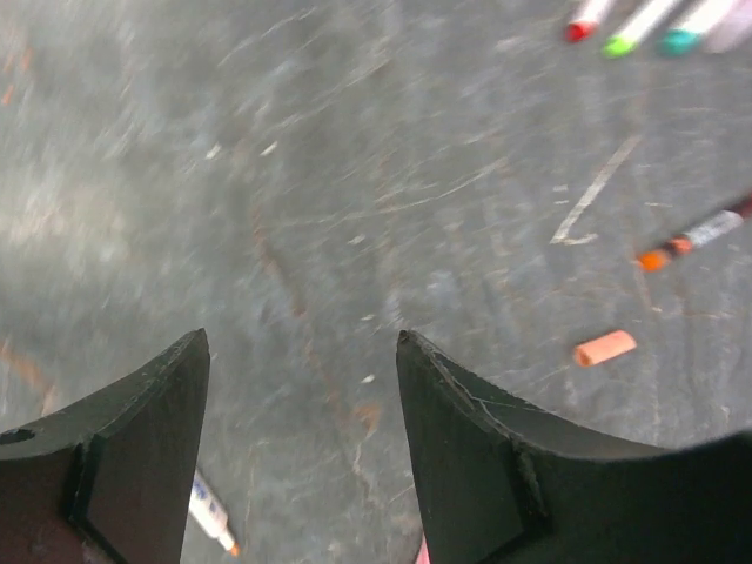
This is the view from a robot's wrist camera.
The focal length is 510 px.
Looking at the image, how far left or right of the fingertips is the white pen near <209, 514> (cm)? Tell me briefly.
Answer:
I'd say 4.7 centimeters to the left.
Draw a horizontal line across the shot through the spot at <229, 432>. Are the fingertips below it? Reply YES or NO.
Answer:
NO.
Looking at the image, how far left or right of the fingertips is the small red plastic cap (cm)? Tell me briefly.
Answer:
I'd say 12.8 centimeters to the right.
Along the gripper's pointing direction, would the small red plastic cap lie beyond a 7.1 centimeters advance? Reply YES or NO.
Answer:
YES.
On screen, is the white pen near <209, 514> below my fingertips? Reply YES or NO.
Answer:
YES.
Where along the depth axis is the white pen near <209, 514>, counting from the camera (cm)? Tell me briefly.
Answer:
Roughly 24.9 centimeters.
